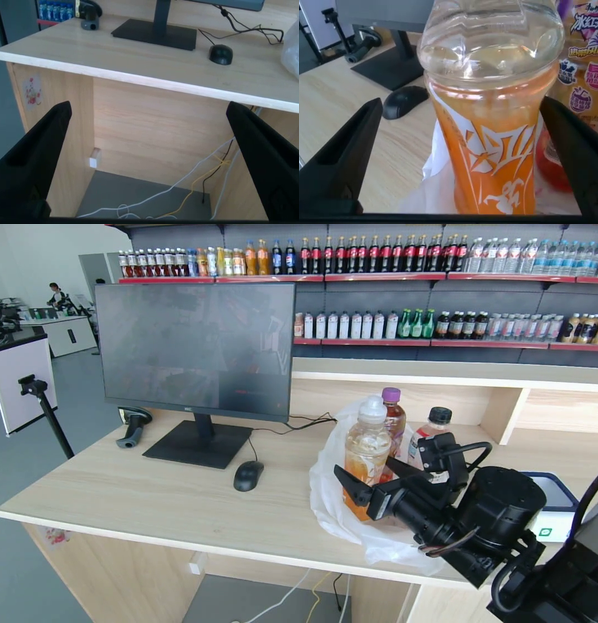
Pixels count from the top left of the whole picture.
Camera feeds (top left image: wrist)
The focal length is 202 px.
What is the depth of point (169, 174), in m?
1.150
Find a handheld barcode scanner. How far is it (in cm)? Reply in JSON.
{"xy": [91, 15], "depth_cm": 55.4}
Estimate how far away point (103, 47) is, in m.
0.461
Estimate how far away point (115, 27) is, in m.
0.582
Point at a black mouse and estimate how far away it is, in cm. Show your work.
Position in the image: (221, 54)
Edge pixels: (209, 54), (232, 54)
Size in pixels = 232 - 209 = 23 px
Real size ≈ 5.0 cm
Depth = focal length × real size / size in pixels = 202 × 5.0 / 23 = 43.9 cm
